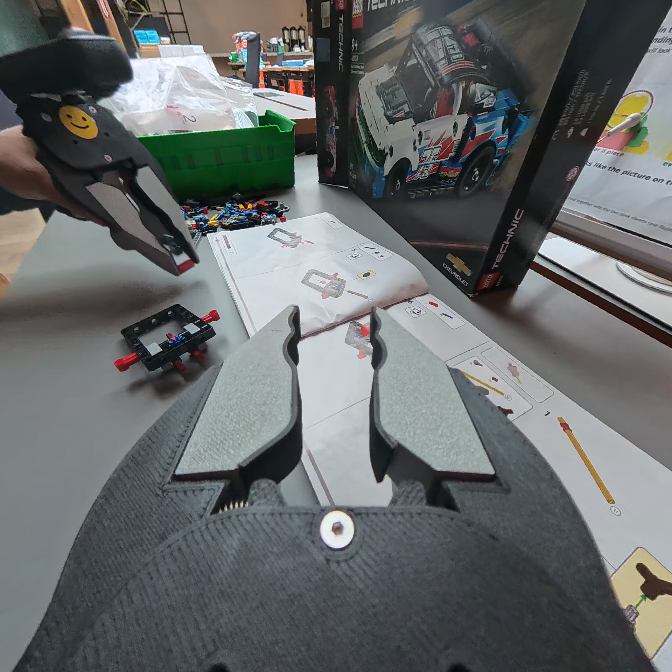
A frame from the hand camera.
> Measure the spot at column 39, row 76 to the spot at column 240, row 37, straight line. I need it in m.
5.780 m
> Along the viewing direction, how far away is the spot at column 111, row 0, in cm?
404.9 cm
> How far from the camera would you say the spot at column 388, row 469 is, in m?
0.074 m
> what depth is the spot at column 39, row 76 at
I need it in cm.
20.2 cm
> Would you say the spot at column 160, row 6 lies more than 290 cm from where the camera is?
yep
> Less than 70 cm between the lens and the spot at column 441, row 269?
yep
